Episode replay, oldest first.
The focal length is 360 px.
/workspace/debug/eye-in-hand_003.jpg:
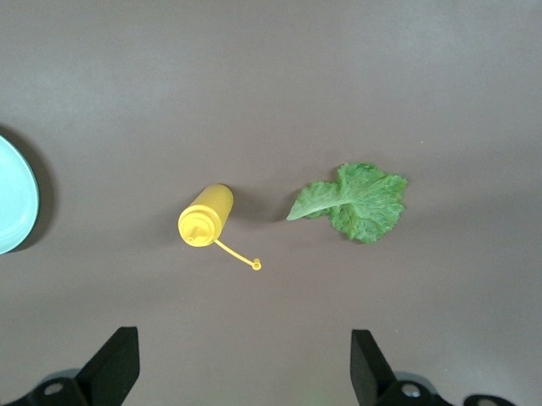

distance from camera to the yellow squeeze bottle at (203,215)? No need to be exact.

384 mm.

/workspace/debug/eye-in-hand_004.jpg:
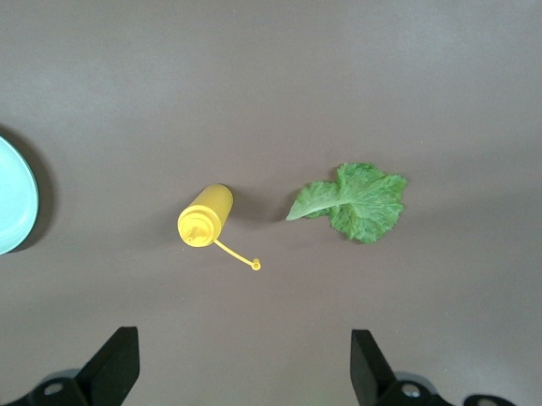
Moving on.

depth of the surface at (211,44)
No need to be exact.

478 mm.

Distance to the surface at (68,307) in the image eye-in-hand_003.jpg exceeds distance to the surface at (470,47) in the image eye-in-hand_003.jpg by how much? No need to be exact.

89 mm.

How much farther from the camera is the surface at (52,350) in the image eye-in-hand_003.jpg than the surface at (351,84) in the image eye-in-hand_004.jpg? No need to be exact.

97 mm.

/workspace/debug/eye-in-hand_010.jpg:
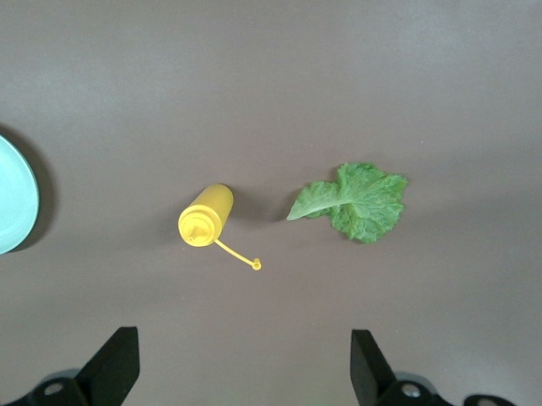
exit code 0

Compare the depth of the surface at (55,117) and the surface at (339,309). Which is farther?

The surface at (339,309).

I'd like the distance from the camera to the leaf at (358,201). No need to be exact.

509 mm.

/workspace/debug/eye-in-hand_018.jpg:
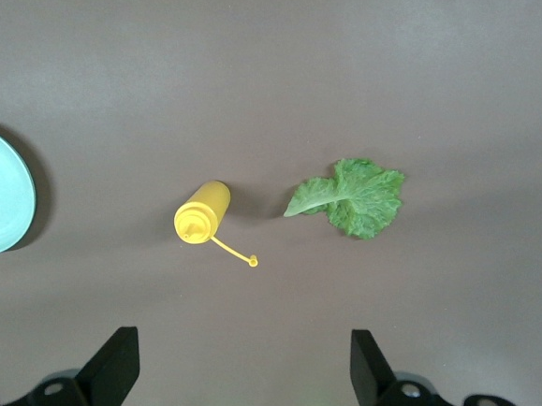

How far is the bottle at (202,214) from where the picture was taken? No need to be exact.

383 mm.

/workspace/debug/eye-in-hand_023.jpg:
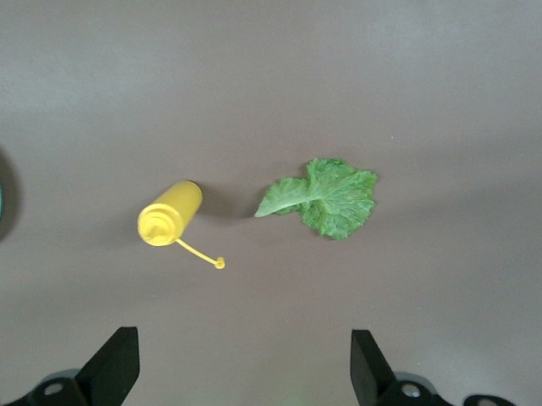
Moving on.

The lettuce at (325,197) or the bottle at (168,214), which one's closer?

The bottle.

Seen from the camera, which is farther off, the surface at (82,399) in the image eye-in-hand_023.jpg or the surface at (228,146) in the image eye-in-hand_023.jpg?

The surface at (228,146) in the image eye-in-hand_023.jpg.

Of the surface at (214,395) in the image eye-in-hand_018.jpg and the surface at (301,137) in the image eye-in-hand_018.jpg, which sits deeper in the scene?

The surface at (214,395) in the image eye-in-hand_018.jpg.

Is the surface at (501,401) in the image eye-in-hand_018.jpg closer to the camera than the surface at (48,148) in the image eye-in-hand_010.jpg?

Yes.

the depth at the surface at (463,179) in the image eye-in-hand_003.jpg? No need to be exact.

525 mm.

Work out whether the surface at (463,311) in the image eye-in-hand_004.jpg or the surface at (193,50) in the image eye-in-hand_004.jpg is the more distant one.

The surface at (463,311) in the image eye-in-hand_004.jpg.

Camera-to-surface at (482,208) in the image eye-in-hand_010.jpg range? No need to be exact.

537 mm.

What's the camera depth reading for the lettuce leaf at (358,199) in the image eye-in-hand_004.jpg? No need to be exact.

508 mm.

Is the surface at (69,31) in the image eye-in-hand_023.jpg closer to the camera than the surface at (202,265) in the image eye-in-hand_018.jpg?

Yes.

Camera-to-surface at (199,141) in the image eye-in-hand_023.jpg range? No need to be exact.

501 mm.

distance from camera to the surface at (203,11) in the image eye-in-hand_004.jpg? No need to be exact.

468 mm.

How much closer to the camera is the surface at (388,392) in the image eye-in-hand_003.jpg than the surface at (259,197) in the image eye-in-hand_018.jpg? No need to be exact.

424 mm.

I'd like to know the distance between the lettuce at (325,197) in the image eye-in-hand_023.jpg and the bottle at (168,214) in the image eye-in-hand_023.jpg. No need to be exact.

222 mm.

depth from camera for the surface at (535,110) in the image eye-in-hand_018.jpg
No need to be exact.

502 mm.

